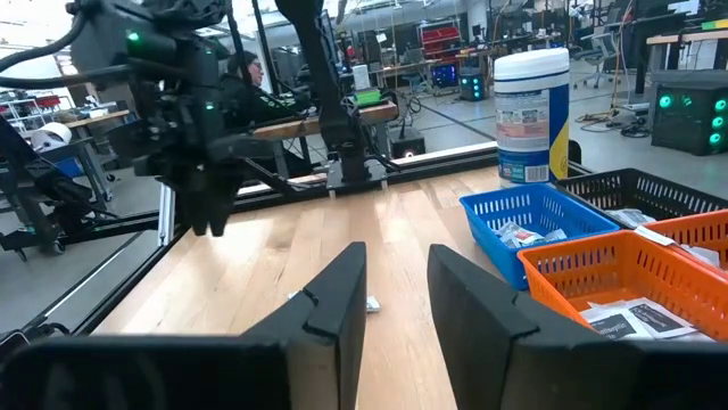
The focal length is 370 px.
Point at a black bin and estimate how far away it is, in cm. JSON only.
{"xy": [622, 188], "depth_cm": 50.5}
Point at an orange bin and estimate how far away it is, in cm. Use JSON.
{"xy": [607, 268], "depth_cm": 36.3}
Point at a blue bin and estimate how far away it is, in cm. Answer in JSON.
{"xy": [531, 205], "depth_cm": 50.4}
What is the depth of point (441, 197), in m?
0.673
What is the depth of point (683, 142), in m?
2.577
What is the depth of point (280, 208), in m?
0.755
